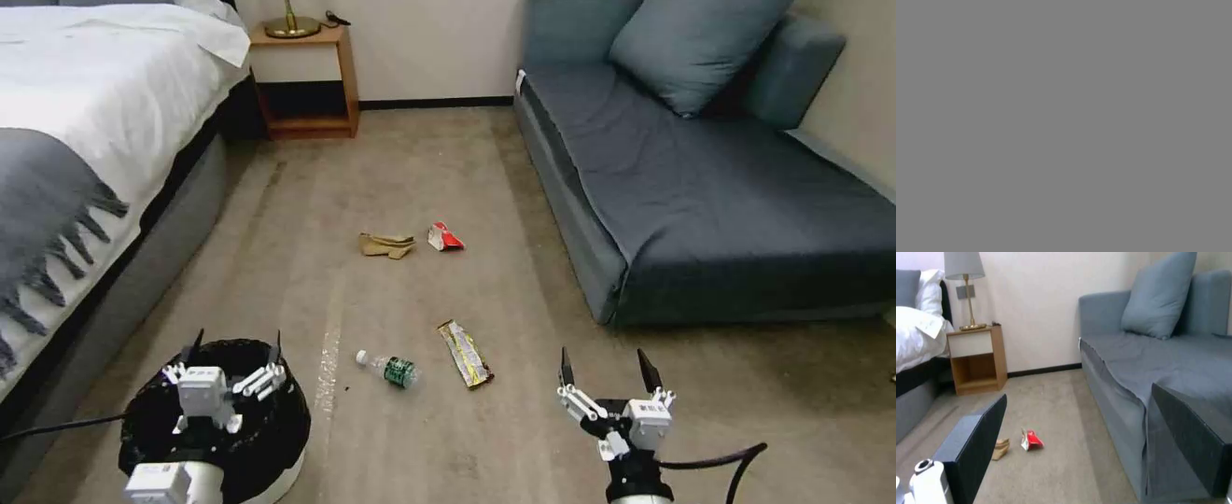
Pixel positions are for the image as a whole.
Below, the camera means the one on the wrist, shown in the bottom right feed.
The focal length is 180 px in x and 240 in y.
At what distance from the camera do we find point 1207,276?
101.5 cm

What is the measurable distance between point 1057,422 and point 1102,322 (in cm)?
97.8

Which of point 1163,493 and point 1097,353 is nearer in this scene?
point 1163,493

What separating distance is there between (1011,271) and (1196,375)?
1.73 metres

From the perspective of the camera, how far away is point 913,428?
1.23m

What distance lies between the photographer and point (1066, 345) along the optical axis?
1.96 m

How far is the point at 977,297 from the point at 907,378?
884mm

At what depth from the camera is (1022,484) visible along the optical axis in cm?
72.6

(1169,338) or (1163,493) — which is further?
(1169,338)

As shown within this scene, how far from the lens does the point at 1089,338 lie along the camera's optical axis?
1409 mm

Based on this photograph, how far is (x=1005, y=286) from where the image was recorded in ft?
5.94

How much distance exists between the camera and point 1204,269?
1.19 m

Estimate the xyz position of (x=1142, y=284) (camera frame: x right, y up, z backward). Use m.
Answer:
(0.617, 0.554, -1.408)

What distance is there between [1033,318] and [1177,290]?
128.4 cm

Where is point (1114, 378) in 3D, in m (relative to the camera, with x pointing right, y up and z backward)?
(0.189, -0.003, -0.680)

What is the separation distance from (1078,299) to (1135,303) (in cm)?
62.6

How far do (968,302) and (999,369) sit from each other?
53.0cm

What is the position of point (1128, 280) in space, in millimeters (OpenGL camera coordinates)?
(669, 754, -1860)

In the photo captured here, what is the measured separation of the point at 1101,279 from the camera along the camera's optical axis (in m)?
1.84

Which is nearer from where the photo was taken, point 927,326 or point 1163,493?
point 1163,493

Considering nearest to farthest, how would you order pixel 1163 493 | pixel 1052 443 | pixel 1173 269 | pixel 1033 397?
pixel 1163 493 < pixel 1052 443 < pixel 1173 269 < pixel 1033 397

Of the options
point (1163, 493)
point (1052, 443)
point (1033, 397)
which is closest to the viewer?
point (1163, 493)

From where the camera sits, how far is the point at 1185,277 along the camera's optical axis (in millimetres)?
1082
